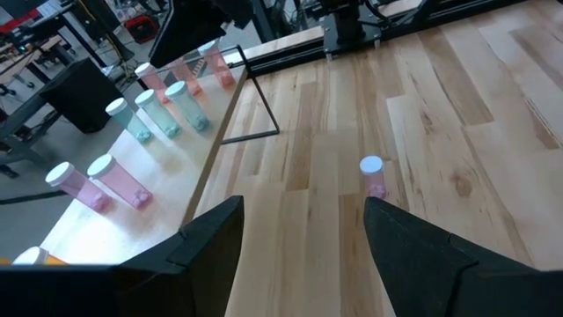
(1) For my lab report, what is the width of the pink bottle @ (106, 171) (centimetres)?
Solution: around 2.3 cm
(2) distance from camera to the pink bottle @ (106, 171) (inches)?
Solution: around 10.8 in
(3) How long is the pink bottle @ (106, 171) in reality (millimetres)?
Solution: around 66 mm
